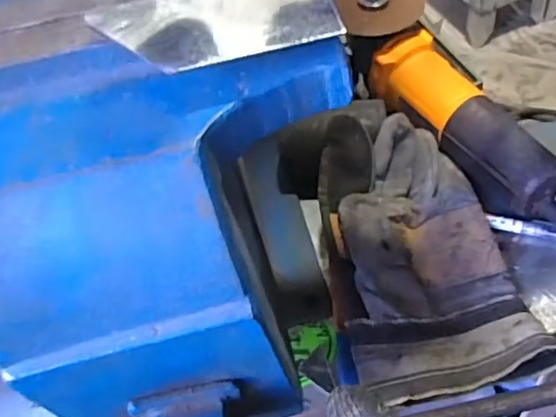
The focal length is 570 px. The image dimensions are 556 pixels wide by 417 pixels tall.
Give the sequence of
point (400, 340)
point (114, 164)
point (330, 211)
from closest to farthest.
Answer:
1. point (114, 164)
2. point (400, 340)
3. point (330, 211)

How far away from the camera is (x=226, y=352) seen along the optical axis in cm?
28.1

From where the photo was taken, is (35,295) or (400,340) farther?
(400,340)

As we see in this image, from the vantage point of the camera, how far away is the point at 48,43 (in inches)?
10.47

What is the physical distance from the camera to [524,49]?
1443 mm

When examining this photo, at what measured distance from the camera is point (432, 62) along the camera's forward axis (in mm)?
535

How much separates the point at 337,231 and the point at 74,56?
0.24 metres

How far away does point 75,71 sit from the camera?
0.27 meters

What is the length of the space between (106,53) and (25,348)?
0.13m

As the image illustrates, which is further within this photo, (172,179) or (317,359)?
(317,359)

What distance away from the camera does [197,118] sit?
249mm

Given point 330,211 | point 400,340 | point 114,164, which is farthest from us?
point 330,211

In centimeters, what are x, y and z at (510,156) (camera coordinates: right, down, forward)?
(19.1, -4.3, 45.8)

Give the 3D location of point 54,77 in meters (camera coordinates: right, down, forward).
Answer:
(-0.093, -0.054, 0.268)

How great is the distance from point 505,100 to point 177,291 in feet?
4.20

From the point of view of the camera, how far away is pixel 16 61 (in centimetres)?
26.2

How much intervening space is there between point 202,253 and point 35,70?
104mm

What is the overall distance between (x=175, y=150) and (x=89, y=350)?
98 mm

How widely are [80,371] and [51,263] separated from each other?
0.06 metres

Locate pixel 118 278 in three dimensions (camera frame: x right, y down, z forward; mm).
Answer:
(-65, 30, 247)

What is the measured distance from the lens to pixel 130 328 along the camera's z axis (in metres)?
0.26

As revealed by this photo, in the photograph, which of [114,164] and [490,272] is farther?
[490,272]

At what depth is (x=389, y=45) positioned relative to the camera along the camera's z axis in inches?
21.28
